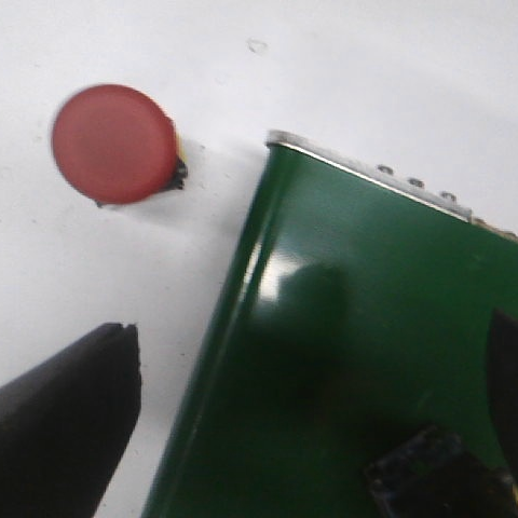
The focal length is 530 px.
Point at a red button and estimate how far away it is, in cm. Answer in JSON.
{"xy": [113, 137], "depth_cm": 17.2}
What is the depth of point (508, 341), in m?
0.103
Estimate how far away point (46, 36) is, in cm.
23.6
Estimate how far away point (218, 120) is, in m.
0.254
